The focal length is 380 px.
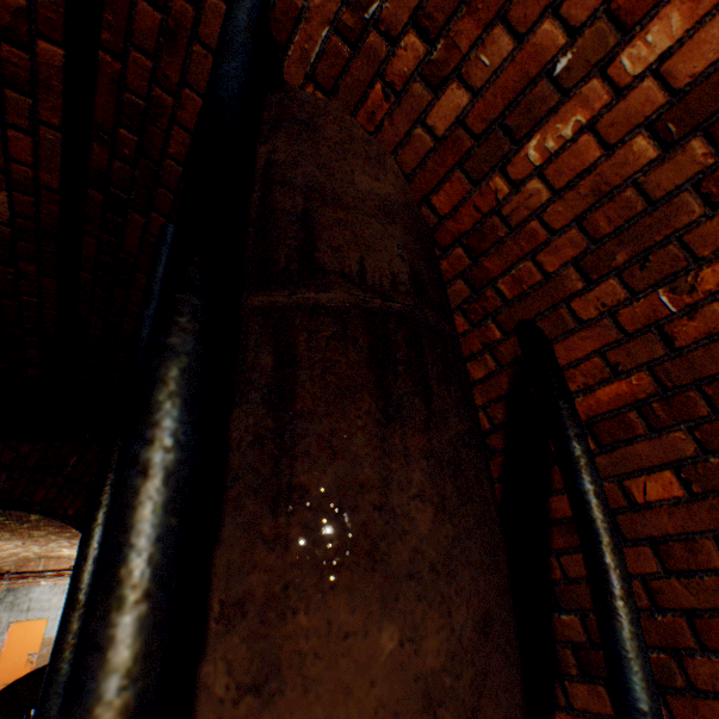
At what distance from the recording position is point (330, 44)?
1.18m

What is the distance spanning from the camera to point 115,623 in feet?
1.29

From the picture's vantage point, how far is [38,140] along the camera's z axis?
1.48 meters

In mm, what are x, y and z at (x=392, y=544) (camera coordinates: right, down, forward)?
(62, 340, 703)

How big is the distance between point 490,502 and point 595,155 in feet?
3.16

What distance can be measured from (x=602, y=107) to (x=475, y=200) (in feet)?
1.29

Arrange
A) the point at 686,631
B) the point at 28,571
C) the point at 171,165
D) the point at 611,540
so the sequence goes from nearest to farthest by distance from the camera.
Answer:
the point at 611,540, the point at 686,631, the point at 171,165, the point at 28,571

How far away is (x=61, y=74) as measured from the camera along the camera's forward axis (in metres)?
1.30

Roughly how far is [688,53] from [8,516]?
11543 millimetres

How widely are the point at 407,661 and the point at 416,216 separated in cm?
121

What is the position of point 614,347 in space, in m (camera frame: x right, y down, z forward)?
(0.77, -0.04, 1.14)

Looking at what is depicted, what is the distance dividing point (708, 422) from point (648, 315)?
323 mm

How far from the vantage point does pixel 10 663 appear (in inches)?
515

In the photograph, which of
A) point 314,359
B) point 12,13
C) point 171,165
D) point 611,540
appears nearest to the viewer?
point 314,359

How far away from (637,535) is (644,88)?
1.23 metres

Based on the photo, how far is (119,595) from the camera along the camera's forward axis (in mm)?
401

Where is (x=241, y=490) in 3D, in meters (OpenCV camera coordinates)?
(-0.22, 0.25, 0.72)

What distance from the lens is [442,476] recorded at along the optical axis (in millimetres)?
805

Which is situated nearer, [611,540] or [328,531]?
[328,531]

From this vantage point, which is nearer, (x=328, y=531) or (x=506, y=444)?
(x=328, y=531)

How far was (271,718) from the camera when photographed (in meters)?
0.59

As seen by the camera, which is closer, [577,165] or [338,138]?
[577,165]

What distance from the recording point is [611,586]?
3.05 feet
